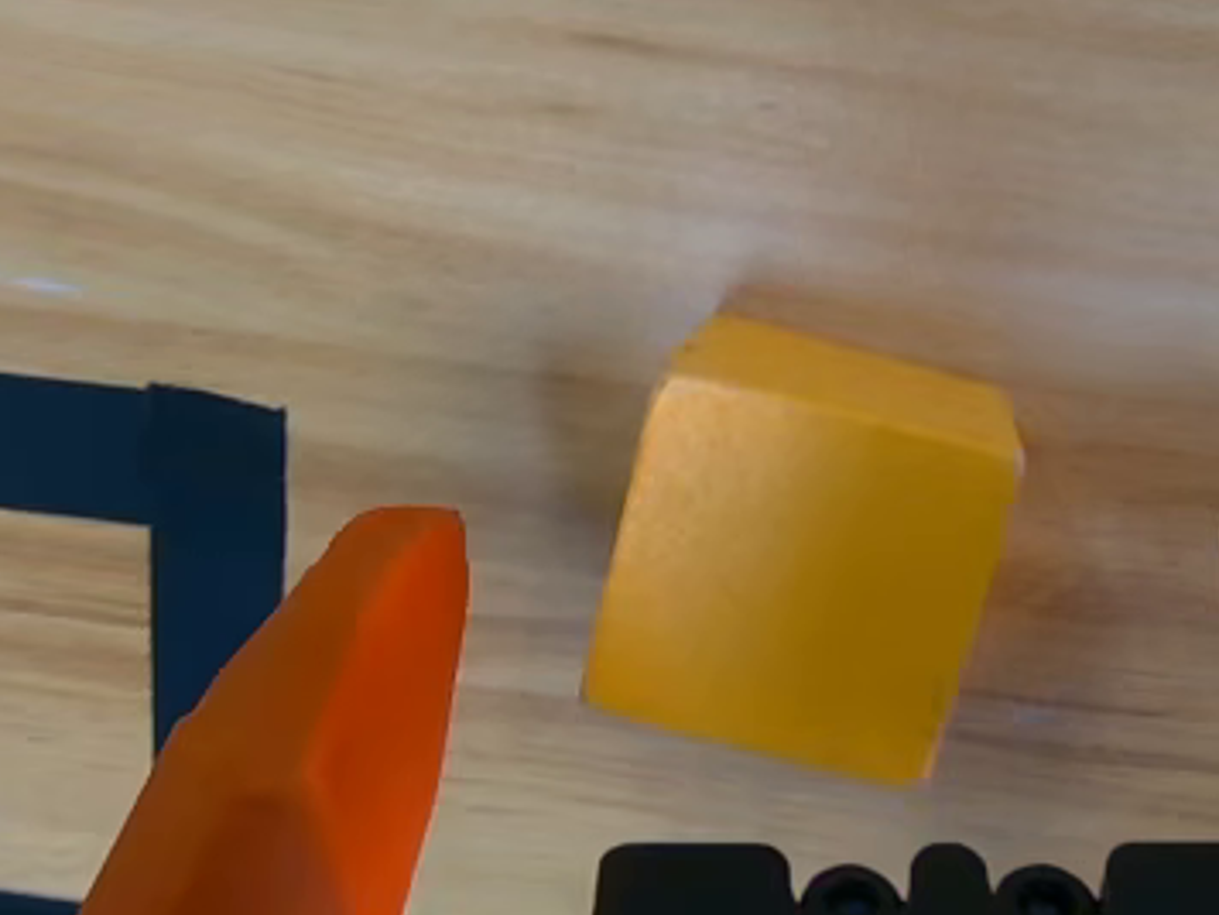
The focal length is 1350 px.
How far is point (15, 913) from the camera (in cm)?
20.6
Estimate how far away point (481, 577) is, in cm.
18.5
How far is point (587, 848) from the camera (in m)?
0.19
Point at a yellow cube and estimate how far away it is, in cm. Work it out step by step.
Location: (820, 491)
Opposite edges: (627, 502), (981, 598)
Size in pixels = sqrt((981 - 627)**2 + (598 - 502)**2) = 367 px
True size ~ 3.8 cm
Distance from the camera = focal length * true size / size in pixels = 1350 * 3.8 / 367 = 14.0 cm
